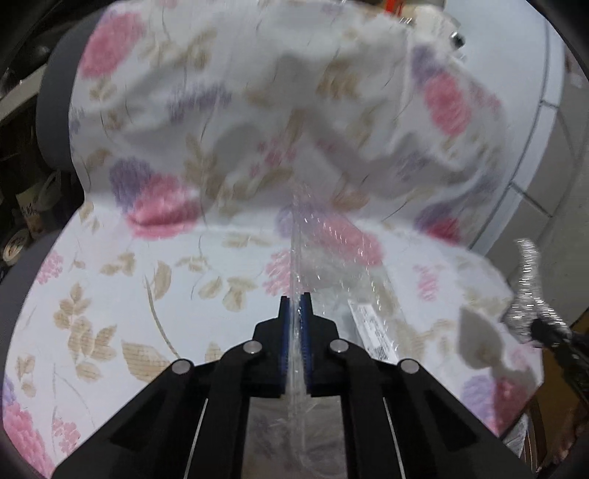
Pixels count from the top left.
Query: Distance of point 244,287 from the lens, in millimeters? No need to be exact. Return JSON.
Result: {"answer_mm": 202}
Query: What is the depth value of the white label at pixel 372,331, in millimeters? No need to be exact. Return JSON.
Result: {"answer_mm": 179}
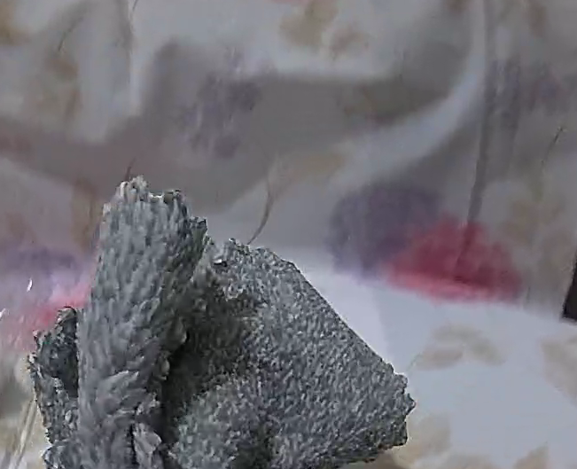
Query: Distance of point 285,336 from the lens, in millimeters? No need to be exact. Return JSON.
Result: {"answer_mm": 138}
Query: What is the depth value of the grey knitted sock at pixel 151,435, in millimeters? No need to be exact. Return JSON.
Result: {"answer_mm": 92}
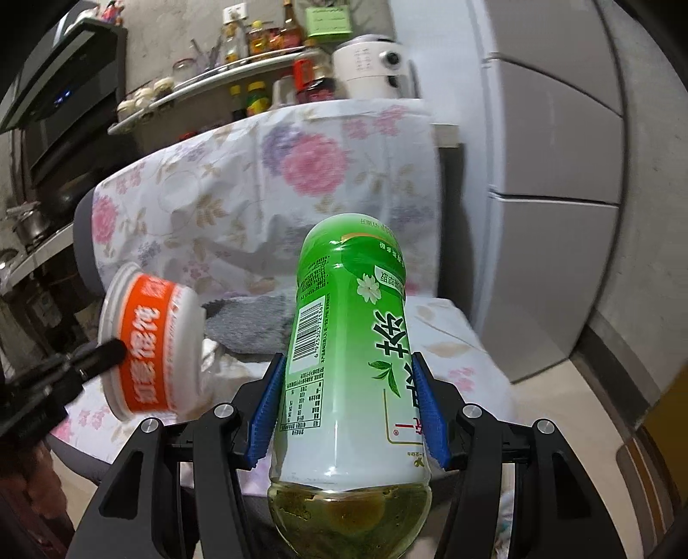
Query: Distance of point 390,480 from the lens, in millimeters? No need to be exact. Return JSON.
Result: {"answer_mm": 67}
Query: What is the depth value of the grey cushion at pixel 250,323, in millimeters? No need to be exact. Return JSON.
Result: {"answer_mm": 349}
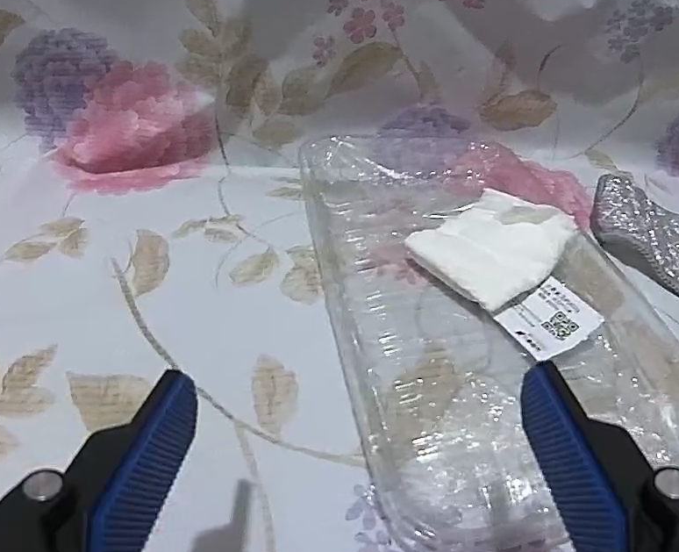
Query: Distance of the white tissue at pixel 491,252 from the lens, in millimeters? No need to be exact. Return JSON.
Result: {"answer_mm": 238}
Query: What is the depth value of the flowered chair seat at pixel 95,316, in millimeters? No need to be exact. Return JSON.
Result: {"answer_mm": 226}
